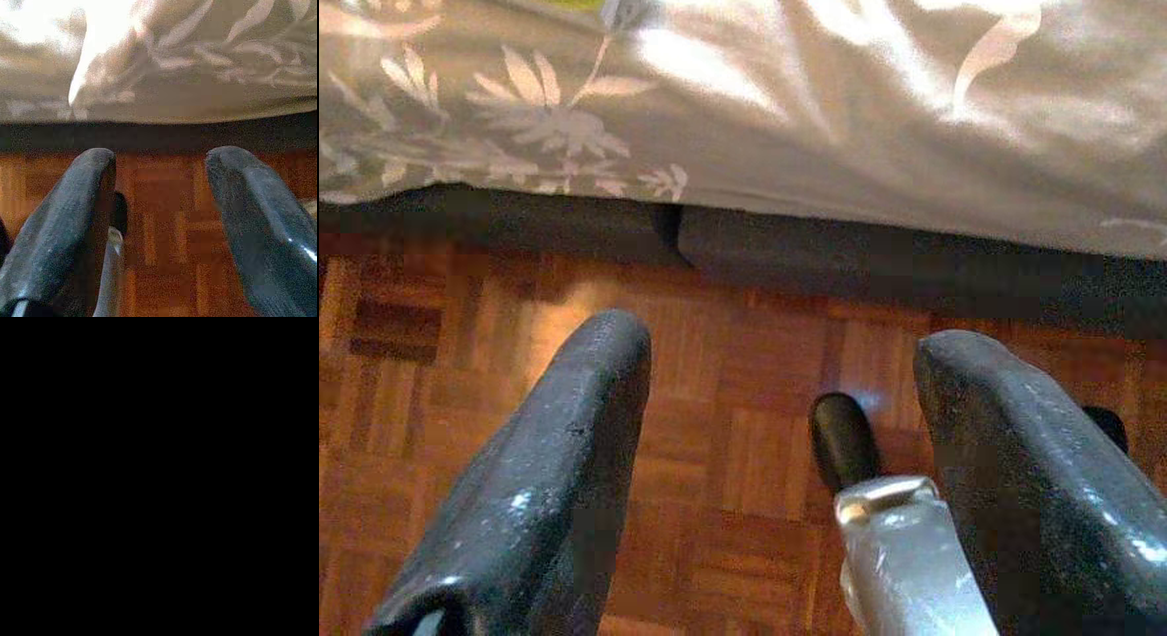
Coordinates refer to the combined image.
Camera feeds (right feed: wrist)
The image puts the floor at (718, 439) at a depth of 694mm.
The distance between the lens and point (553, 109) is 299mm.
Point (798, 101) is at a depth of 275mm.
A straight line from point (644, 234) to the floor at (718, 439) would be 336mm long.
Point (955, 426) is at a depth of 87mm.
Point (644, 234) appears at a camera distance of 451mm.
The depth at point (664, 416) is 704mm.
